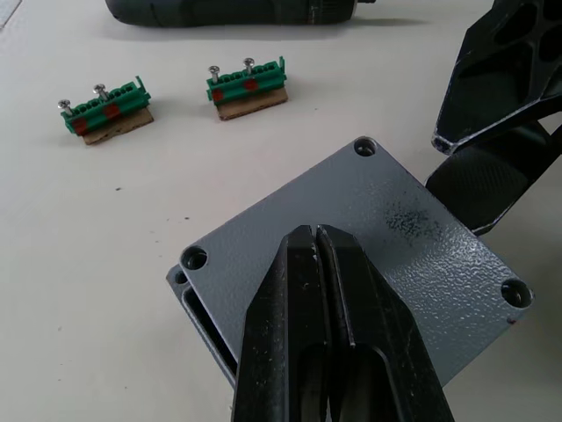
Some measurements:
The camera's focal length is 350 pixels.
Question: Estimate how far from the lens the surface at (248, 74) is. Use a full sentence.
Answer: Relative to the camera, the surface at (248, 74) sits at a depth of 20.0 cm.

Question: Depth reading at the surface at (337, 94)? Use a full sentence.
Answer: The surface at (337, 94) appears at a camera distance of 21.5 cm.

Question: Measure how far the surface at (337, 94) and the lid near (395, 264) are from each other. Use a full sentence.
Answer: Between the surface at (337, 94) and the lid near (395, 264), the distance is 14.4 cm.

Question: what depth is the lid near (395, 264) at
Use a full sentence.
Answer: The camera depth at the lid near (395, 264) is 10.1 cm.

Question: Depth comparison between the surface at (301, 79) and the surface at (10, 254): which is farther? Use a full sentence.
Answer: Of the surface at (301, 79) and the surface at (10, 254), the one farther from the camera is the surface at (301, 79).

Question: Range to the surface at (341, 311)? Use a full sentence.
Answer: The z-distance from the camera to the surface at (341, 311) is 6.4 cm.

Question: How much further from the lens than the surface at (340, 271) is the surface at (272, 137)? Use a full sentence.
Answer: Behind the surface at (340, 271), at a greater camera distance, sits the surface at (272, 137), by 12.8 cm.

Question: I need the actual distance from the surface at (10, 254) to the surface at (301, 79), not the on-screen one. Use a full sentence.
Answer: Measured in 3D, the distance from the surface at (10, 254) to the surface at (301, 79) is 18.9 cm.

